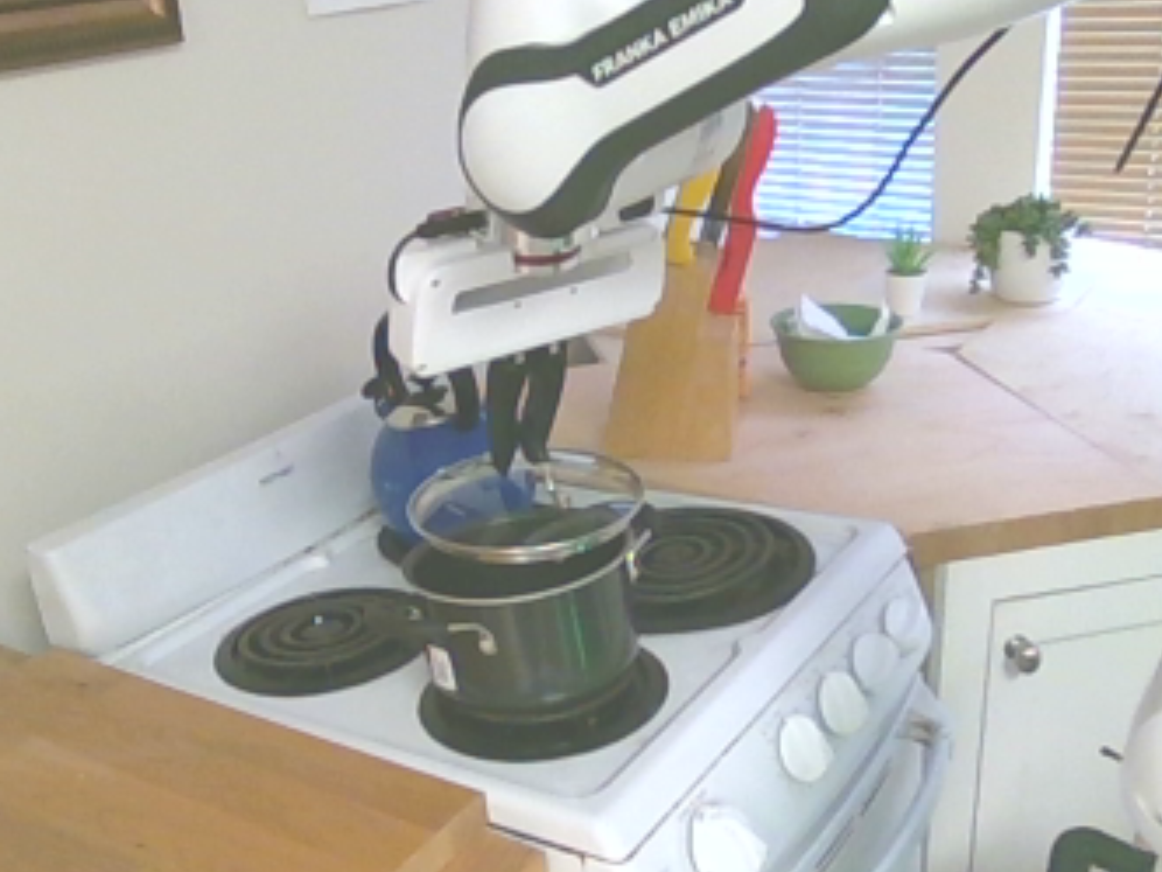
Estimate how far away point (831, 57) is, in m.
0.63
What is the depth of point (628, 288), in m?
0.95
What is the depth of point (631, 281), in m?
0.95
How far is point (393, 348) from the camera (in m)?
0.89
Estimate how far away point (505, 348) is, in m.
0.91
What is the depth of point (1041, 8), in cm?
61.6
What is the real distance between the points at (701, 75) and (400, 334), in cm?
29.2
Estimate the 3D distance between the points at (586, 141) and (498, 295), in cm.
21.1
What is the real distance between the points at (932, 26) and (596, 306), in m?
0.36
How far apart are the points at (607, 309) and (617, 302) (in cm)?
0.9
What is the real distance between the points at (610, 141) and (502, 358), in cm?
25.9
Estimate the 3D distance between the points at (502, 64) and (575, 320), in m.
0.25
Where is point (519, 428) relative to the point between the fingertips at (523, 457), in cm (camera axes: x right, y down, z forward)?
-0.2, -1.8, -3.0
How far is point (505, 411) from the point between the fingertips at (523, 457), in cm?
4.7
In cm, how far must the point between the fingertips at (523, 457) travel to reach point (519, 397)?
5.8
